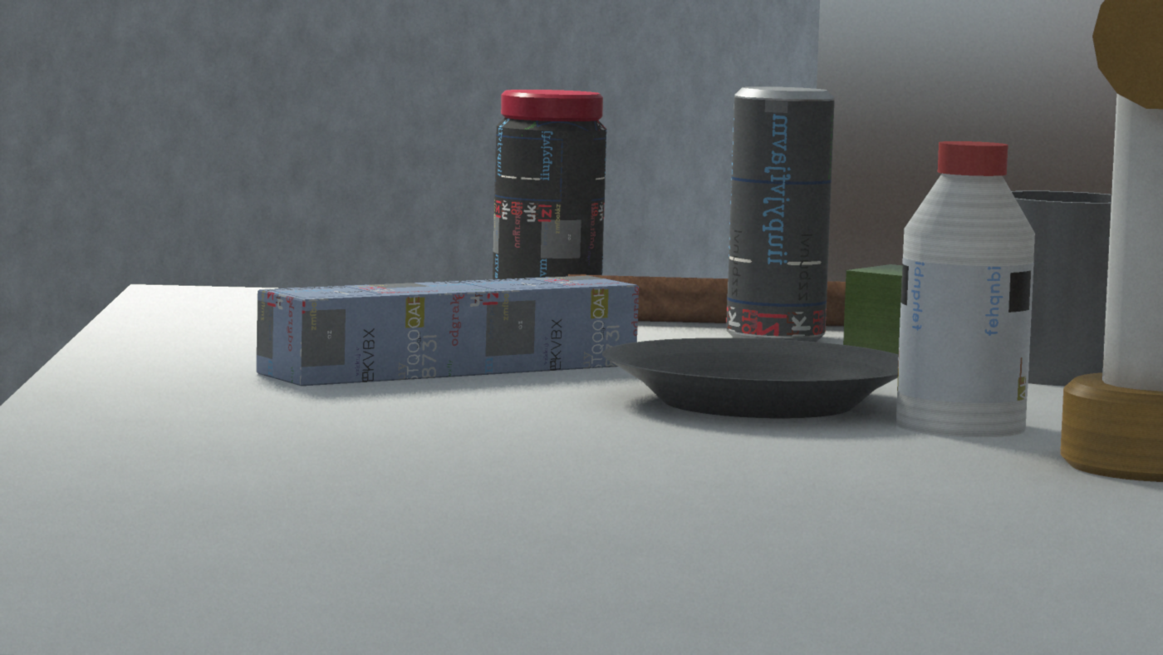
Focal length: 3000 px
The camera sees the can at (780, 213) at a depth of 158 centimeters.
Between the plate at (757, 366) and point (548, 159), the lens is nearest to the plate at (757, 366).
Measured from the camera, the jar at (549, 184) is 169 centimeters away.
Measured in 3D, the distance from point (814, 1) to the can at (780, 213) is 531 centimeters.
